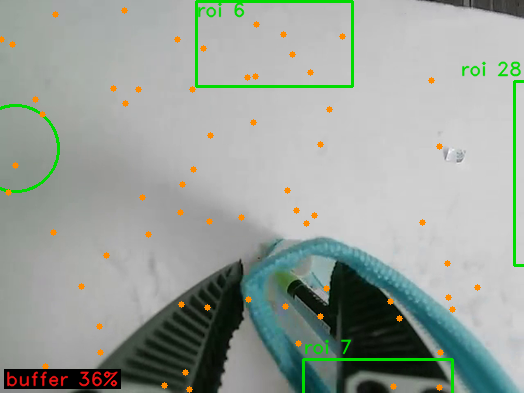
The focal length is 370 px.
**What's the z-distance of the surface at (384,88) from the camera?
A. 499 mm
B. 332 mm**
B

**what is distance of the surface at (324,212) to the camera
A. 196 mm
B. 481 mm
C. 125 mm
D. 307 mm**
D

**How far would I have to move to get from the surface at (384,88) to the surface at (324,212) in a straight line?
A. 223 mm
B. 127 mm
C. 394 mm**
B

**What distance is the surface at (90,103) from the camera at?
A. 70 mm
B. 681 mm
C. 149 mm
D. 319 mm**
D

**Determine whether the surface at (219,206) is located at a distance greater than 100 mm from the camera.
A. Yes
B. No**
A

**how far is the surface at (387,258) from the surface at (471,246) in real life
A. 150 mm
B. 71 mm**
B

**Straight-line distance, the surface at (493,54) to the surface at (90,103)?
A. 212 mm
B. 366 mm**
B

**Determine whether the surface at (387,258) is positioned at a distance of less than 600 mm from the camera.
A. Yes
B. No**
A

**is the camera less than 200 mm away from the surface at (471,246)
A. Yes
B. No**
B

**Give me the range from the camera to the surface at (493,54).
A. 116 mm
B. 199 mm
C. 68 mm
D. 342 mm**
D

